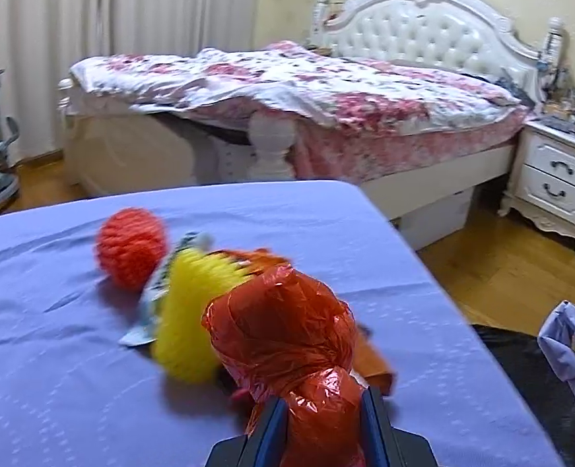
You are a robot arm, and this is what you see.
(1) Which is farther away in this picture, pixel (150, 61) or pixel (381, 353)?
A. pixel (381, 353) B. pixel (150, 61)
Solution: B
(2) Which is farther away in this picture, pixel (509, 372) or pixel (218, 425)?
A. pixel (218, 425) B. pixel (509, 372)
Solution: B
(3) Which is farther away in this picture, pixel (158, 105) or pixel (30, 227)?
A. pixel (158, 105) B. pixel (30, 227)
Solution: A
(4) How far away does pixel (466, 54) sit from the point where this was shot?
A. 4438 millimetres B. 3112 millimetres C. 2183 millimetres D. 6328 millimetres
Solution: C
(5) From pixel (466, 54), how far is pixel (381, 353)?
A. 1290 millimetres B. 2502 millimetres
Solution: B
(6) Quick check: how far is pixel (218, 425) from pixel (509, 372)?
A. 414 millimetres B. 226 millimetres
Solution: A
(7) How far off is pixel (150, 61) from pixel (158, 105)?
A. 2110 millimetres B. 1026 millimetres
Solution: B
